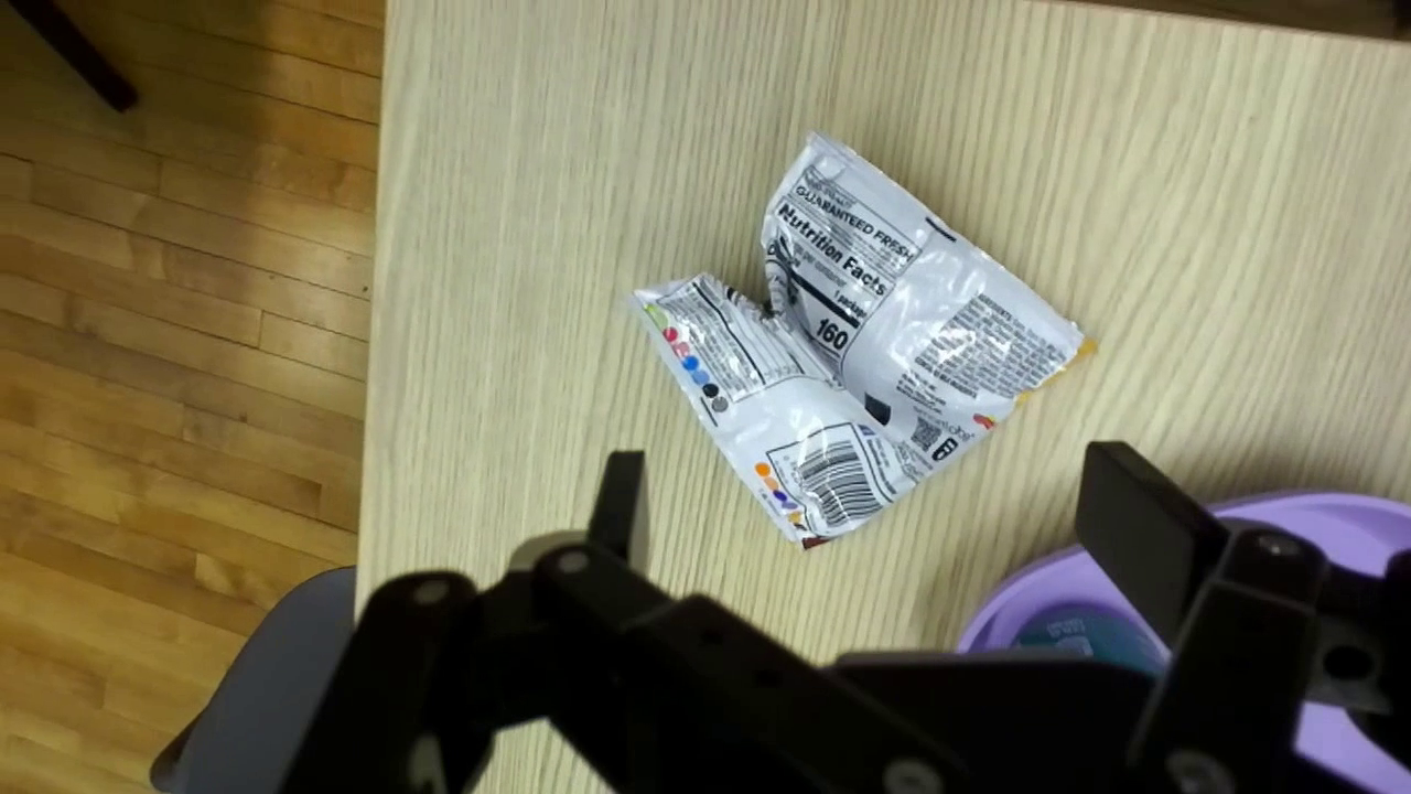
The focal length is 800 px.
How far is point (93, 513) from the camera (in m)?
1.287
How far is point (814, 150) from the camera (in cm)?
24.5
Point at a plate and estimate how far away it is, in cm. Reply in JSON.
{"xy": [1323, 513], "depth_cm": 27.5}
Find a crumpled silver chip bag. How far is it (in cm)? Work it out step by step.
Position in the image: (915, 320)
Edge pixels: (714, 440), (958, 235)
Size in the image = √((958 − 714)² + (440 − 235)²) = 319 px
Real size ≈ 11.0 cm
Depth = focal length × real size / size in the image = 800 × 11.0 / 319 = 27.6 cm
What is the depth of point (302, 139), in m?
1.091
